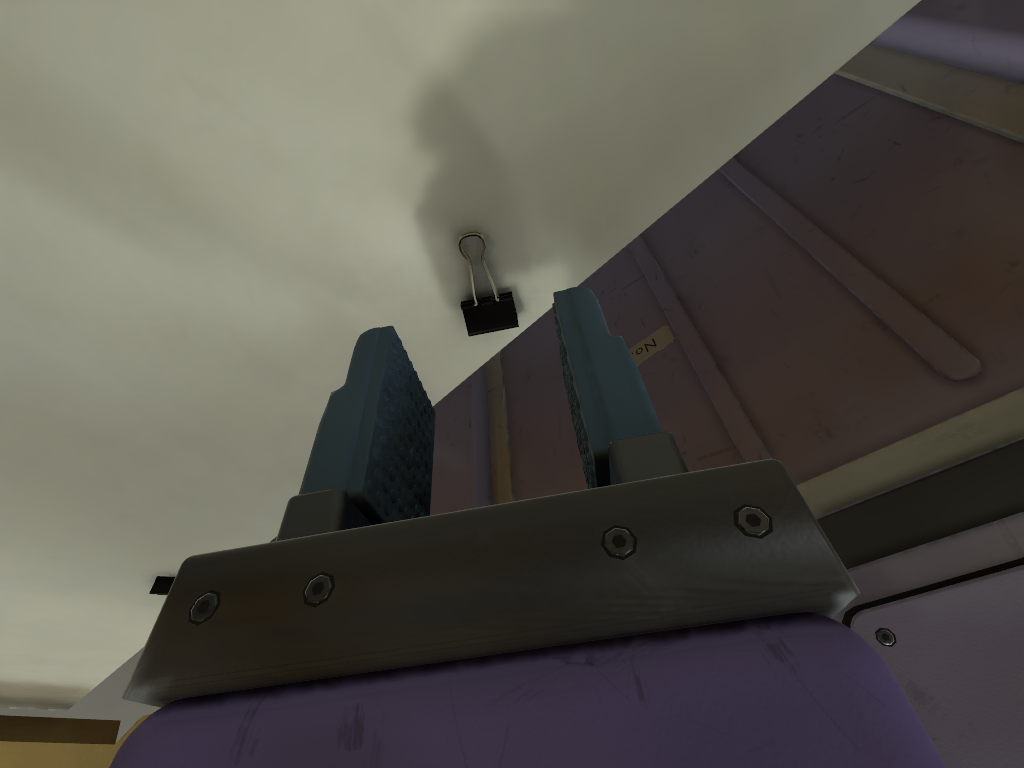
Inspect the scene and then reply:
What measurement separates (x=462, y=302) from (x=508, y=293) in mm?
17

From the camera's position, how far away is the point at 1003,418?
0.17 meters

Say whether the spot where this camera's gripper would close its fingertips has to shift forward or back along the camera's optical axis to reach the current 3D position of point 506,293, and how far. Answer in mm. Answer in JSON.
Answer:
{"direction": "forward", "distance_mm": 30}

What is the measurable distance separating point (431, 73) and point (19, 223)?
132 mm

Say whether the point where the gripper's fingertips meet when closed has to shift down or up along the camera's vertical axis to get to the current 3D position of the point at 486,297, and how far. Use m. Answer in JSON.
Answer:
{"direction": "up", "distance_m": 0.024}

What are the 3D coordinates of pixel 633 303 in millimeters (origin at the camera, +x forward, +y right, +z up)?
(350, 95, 63)

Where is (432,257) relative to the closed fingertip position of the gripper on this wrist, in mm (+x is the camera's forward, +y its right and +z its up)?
(20, -20, 36)

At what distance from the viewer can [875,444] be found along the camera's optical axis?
0.631 ft

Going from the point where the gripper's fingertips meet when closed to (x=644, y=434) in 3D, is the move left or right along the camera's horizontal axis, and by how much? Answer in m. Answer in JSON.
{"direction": "right", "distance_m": 0.030}

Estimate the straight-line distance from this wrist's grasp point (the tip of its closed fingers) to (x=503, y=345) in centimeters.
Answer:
5.1

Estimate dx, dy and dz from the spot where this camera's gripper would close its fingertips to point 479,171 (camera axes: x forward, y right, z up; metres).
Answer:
(0.002, -0.003, 0.056)

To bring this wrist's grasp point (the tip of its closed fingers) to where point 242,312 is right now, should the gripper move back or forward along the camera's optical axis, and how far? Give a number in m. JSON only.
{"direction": "forward", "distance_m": 0.030}

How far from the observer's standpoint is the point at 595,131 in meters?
0.13

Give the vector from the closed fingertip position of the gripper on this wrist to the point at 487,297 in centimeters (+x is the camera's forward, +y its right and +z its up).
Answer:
(3.0, -0.2, 2.4)

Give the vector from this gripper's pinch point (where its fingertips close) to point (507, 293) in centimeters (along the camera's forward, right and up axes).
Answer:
(3.0, 0.6, 2.5)

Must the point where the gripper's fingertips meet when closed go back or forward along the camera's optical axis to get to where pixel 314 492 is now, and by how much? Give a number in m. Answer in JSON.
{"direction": "back", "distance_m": 0.048}

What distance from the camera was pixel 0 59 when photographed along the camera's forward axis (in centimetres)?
10.6

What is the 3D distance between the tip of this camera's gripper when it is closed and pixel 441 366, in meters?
0.06

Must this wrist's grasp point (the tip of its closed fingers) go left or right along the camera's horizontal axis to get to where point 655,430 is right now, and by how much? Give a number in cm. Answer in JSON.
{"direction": "right", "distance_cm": 3.3}
